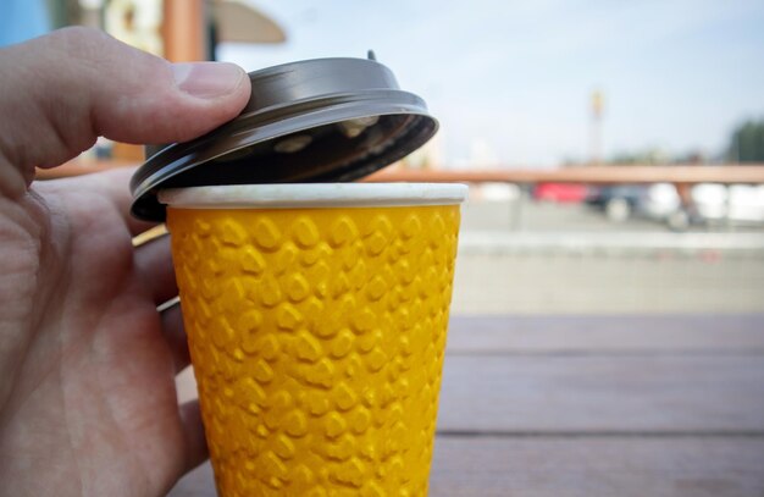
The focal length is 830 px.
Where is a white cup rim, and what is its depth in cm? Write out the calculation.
Pixel: (313, 195)
Endpoints: (159, 198), (466, 193)
Span in pixels = √((466 - 159)² + (198 - 193)²) = 307 px
Real span ≈ 7.8 cm
Depth = focal length · real span / span in pixels = 830 · 7.8 / 307 = 21.1 cm
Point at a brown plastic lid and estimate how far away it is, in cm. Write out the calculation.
Pixel: (294, 133)
Endpoints: (131, 182), (421, 99)
Span in pixels = √((421 - 131)² + (182 - 99)²) = 302 px
Real span ≈ 8.2 cm
Depth = focal length · real span / span in pixels = 830 · 8.2 / 302 = 22.5 cm
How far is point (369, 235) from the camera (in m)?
0.215
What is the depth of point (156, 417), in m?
0.278
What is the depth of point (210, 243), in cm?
21.7
